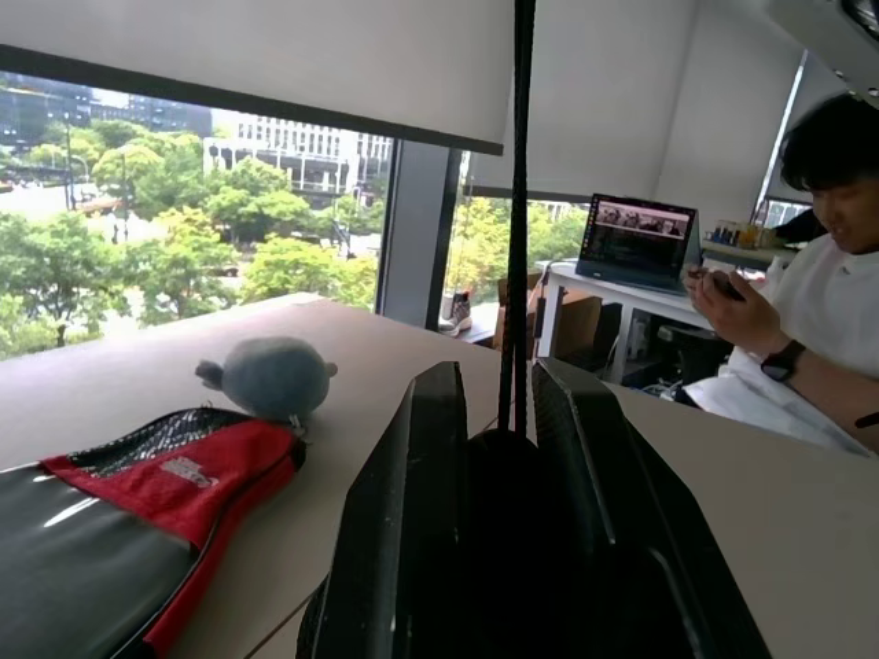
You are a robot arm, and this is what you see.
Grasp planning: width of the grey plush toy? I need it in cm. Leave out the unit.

7.9

